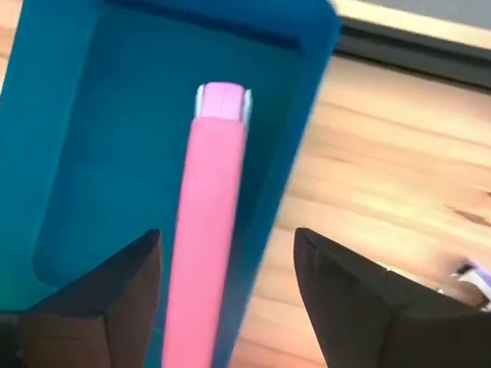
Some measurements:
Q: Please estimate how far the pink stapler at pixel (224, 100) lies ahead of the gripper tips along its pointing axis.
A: 116mm along the approach axis.
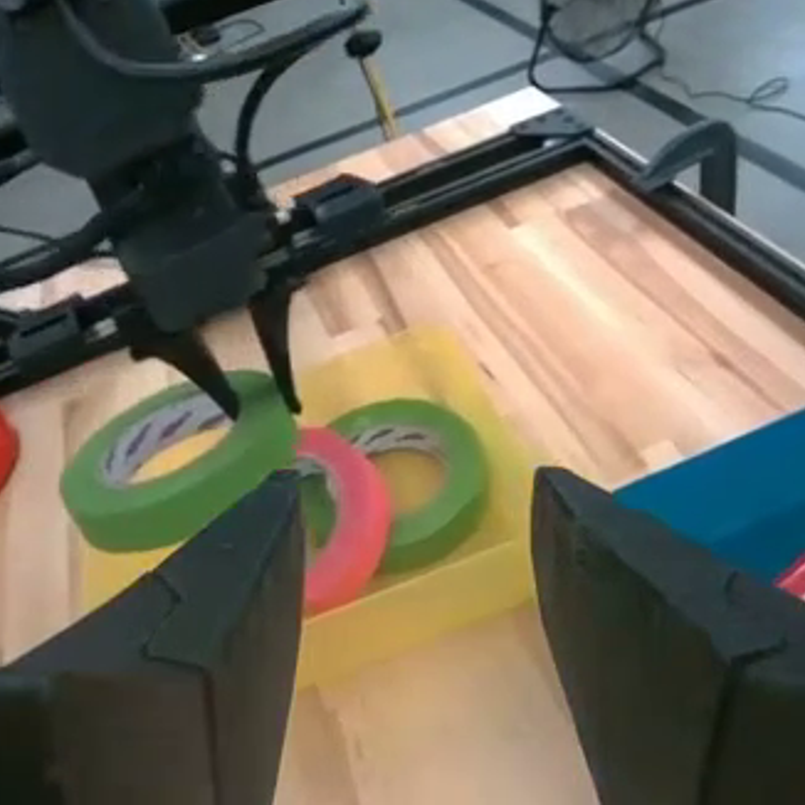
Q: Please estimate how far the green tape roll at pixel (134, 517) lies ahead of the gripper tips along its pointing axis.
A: 220mm along the approach axis.
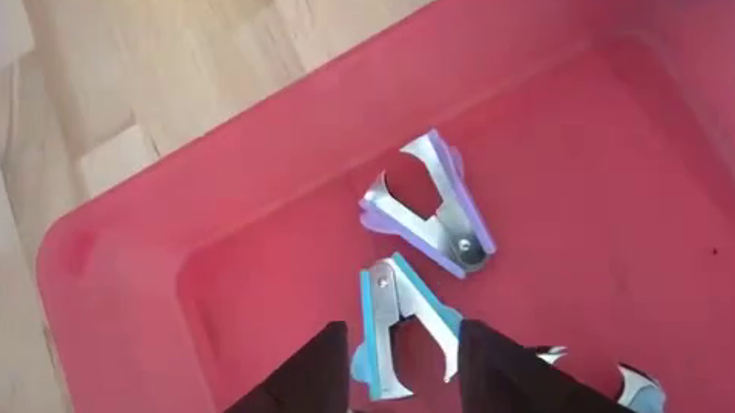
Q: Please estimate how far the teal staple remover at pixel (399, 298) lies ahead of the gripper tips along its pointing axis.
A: 80mm along the approach axis.
